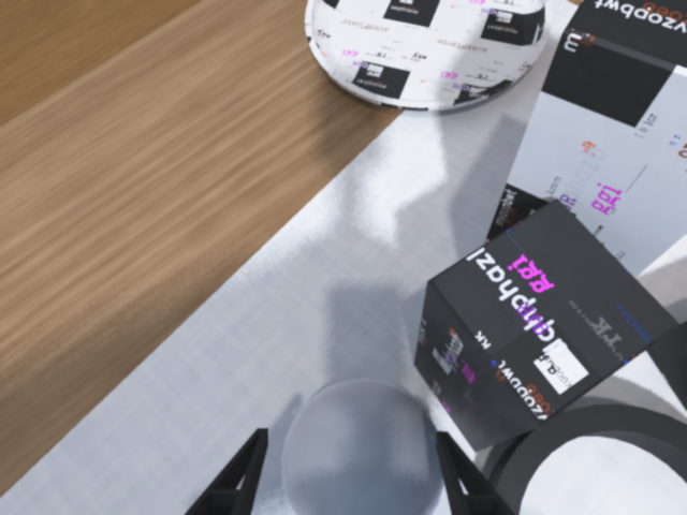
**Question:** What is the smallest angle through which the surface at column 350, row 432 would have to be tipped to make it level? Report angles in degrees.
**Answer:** 16°

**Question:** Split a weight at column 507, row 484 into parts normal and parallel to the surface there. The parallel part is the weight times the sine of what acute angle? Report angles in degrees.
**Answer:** 0°

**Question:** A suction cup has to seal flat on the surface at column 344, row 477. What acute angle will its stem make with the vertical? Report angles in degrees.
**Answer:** 12°

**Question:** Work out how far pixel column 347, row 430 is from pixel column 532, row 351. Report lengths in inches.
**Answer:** 2.6 inches

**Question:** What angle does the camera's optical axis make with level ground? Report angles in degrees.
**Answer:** 66°

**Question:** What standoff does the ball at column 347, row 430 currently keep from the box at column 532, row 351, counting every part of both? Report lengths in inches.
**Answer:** 0.4 inches

